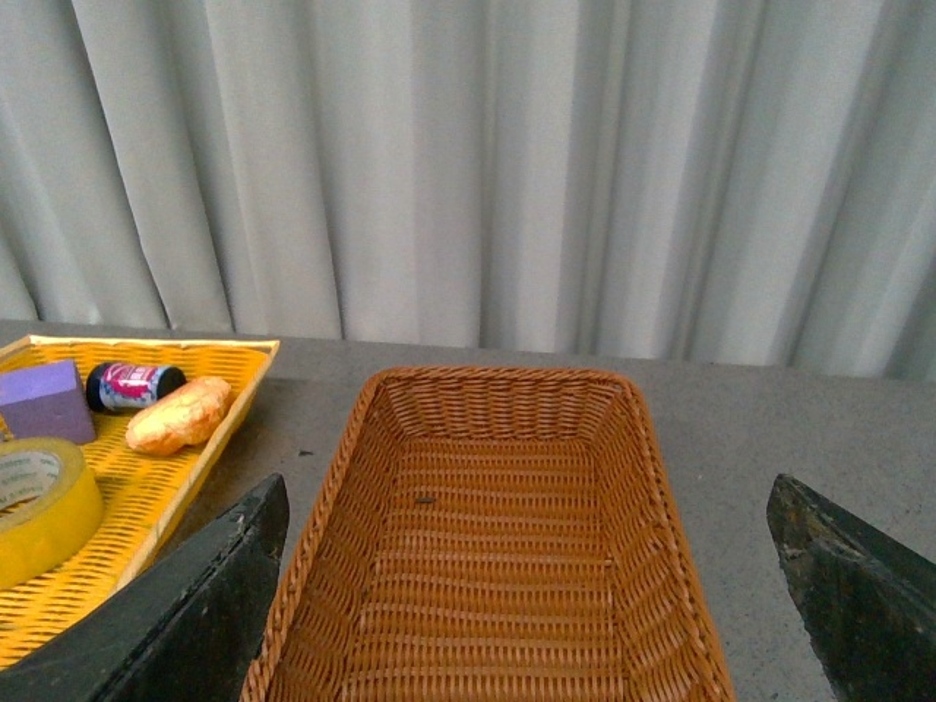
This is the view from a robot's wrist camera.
Q: Along the line the hand is pointing, how far ahead of the fingertips does the tape at (37,509) lie in inches?
A: 8.7 inches
Q: Is the tape at (37,509) to the gripper's left or to its right?
A: Left
Q: For the tool to point directly at the tape at (37,509), does it move up or down in the camera picture?
A: Down
